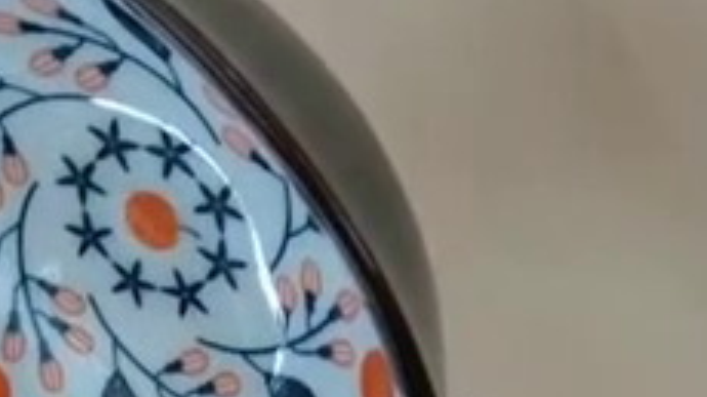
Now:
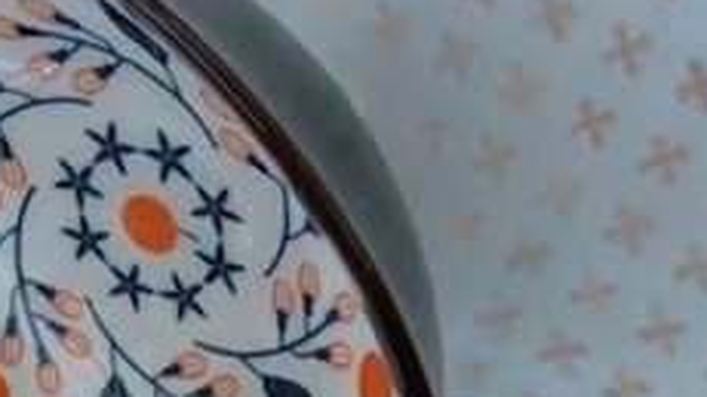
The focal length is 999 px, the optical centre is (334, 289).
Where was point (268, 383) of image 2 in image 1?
moved
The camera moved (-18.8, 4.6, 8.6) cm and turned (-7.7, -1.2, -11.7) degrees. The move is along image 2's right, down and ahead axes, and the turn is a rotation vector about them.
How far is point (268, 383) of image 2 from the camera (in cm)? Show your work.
Same point in image 1: it moved, so can't triangulate
Depth by eye ≈ 14.4 cm
